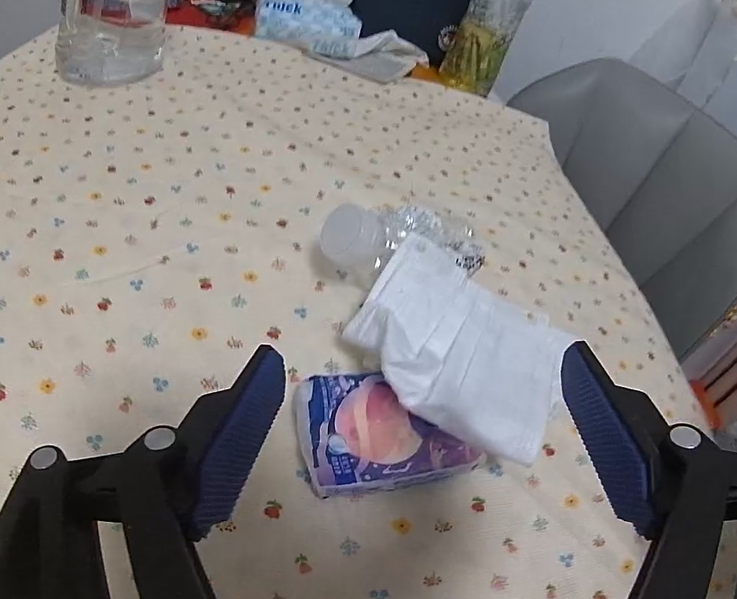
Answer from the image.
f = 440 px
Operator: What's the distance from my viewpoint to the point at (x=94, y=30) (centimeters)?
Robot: 28.4 centimeters
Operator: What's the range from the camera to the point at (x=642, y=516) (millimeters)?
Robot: 62 millimeters
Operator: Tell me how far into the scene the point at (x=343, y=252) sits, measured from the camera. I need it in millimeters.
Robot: 226 millimeters
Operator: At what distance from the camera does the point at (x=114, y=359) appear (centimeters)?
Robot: 17.8 centimeters
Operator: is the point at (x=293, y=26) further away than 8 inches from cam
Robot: yes
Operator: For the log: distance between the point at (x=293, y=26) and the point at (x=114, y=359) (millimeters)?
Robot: 462 millimeters
